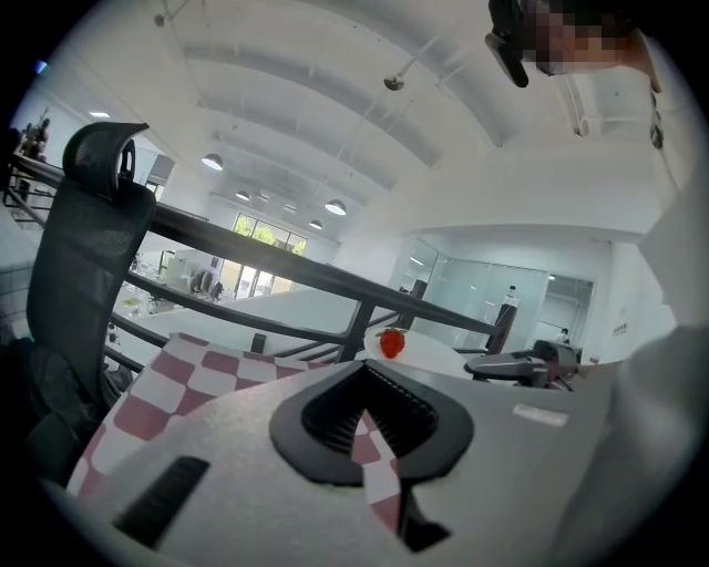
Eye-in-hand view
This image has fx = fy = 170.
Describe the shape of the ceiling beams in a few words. Curved, like arches
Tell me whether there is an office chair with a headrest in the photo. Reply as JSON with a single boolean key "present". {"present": true}
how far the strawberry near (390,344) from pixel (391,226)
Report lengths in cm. 410
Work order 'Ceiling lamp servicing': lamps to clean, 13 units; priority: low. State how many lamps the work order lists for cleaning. 13 units
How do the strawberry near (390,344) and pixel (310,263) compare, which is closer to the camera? strawberry near (390,344)
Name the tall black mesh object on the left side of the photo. An office chair
